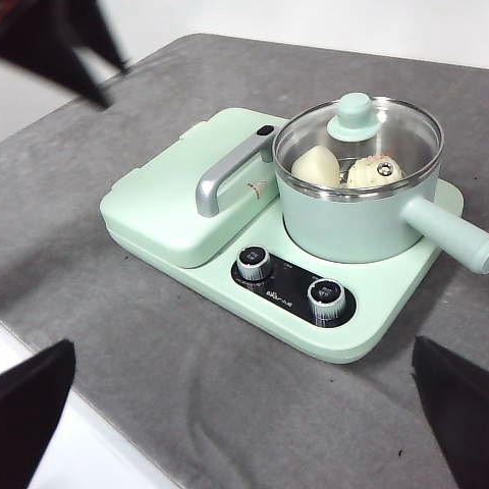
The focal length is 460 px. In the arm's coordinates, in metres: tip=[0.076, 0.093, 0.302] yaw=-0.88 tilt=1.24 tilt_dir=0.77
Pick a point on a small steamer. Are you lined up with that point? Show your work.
Small steamer: at (358, 219)
Where the gripper would land if lowered vertically: below the picture
Error right in the picture ~ 0.067 m
Error up in the picture ~ 0.249 m
Picture right, in the arm's axes = (cos(yaw), sin(yaw)) = (cos(-0.88), sin(-0.88)) = (0.637, -0.771)
Picture up, in the arm's axes = (-sin(yaw), cos(yaw)) = (0.771, 0.637)
Move = error right * picture right + error up * picture up = 0.067 * (0.637, -0.771) + 0.249 * (0.771, 0.637) = (0.235, 0.107) m
Goal = tip + move = (0.076, 0.093) + (0.235, 0.107) = (0.311, 0.200) m
Length of the move = sqrt(0.235**2 + 0.107**2) = 0.258 m
Lined up (within 0.02 m)? 0.258 >= 0.02, so no
